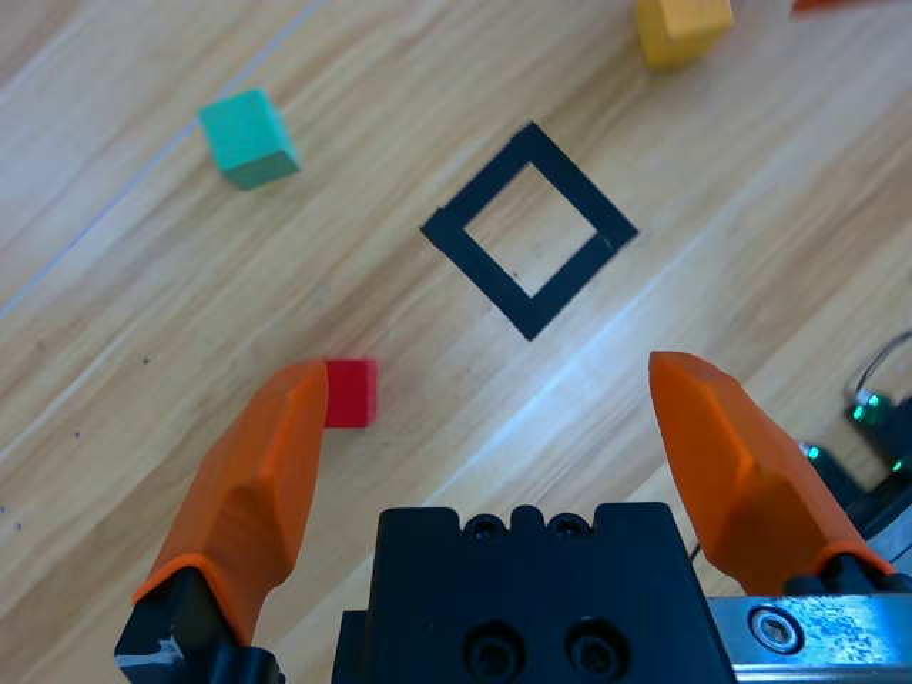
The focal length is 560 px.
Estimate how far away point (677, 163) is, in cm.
36.6
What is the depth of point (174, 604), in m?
0.073
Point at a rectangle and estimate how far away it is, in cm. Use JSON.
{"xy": [478, 280], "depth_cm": 36.6}
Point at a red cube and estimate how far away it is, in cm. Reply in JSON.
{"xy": [349, 392], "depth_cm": 32.5}
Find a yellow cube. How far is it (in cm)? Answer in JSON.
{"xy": [683, 26], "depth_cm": 32.5}
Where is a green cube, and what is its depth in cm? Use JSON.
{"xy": [250, 138], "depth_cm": 32.4}
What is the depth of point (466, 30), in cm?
36.4
